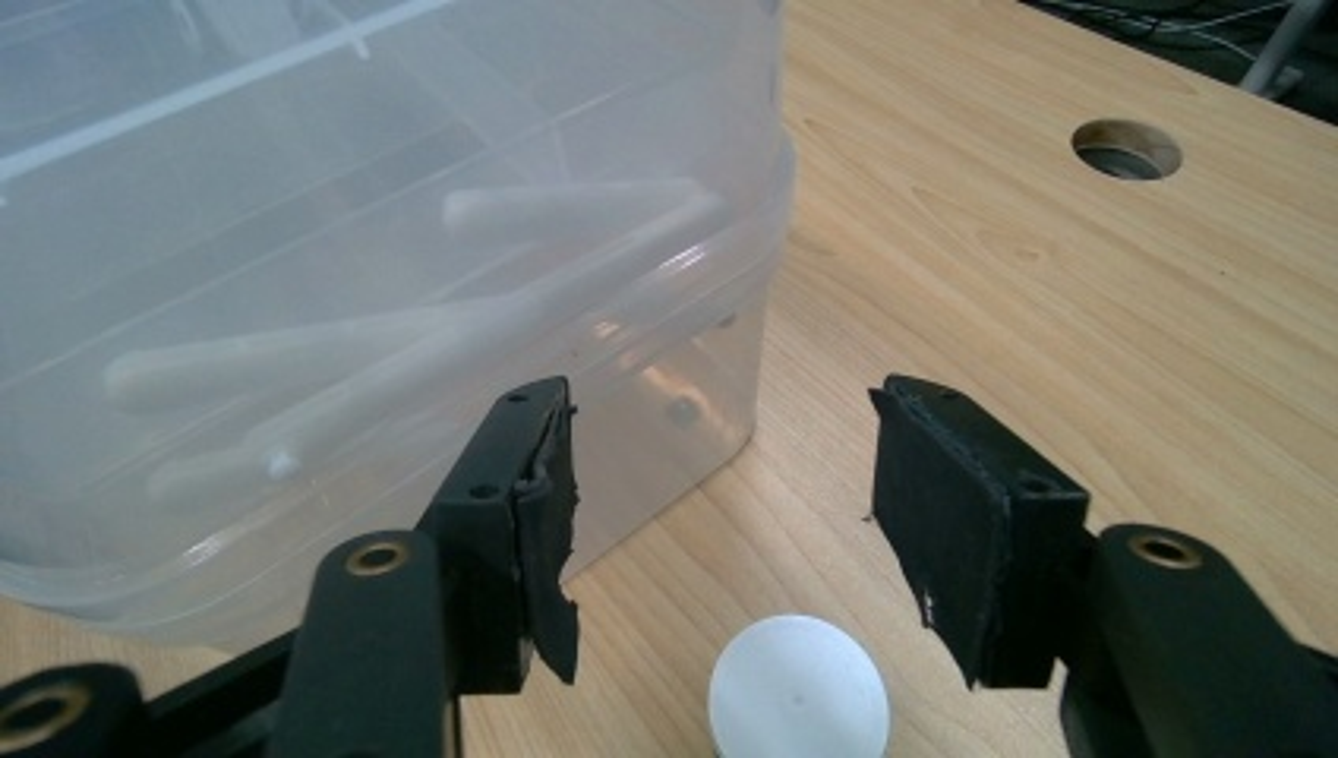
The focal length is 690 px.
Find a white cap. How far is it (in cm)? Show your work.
Position in the image: (799, 696)
Edge pixels: (711, 685), (882, 685)
Size in pixels = 882 − 711 = 171 px
True size ≈ 3.8 cm
Distance = focal length × true size / size in pixels = 690 × 3.8 / 171 = 15.3 cm
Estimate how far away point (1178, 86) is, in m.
0.363
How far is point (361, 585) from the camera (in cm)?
6.4
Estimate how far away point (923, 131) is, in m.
0.356
